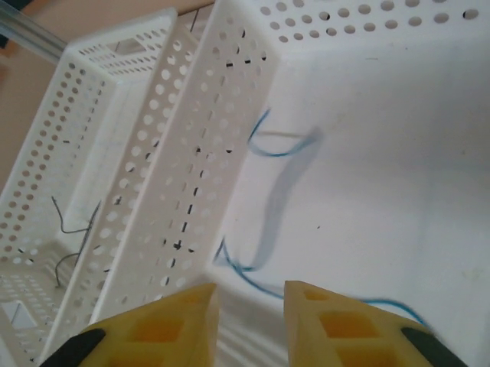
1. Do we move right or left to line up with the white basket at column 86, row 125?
Left
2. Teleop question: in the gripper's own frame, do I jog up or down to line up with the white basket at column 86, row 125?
Down
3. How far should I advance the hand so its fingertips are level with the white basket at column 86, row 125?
37.5 cm
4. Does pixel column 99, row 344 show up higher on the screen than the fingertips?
No
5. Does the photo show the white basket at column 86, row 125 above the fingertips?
Yes
